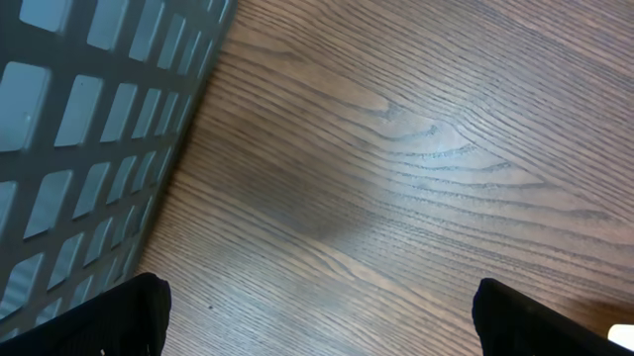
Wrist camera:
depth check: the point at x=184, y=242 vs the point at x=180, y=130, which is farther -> The point at x=184, y=242
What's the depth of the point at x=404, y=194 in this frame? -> 25.1 cm
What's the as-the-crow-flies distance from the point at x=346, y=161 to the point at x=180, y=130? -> 12.3 cm
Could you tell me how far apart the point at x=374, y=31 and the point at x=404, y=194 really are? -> 12.5 cm
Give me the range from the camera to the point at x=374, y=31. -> 23.6 cm
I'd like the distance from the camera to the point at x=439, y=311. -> 26.2 cm
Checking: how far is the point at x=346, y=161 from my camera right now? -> 25.0 cm
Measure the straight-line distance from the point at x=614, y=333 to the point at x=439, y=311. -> 13.5 cm
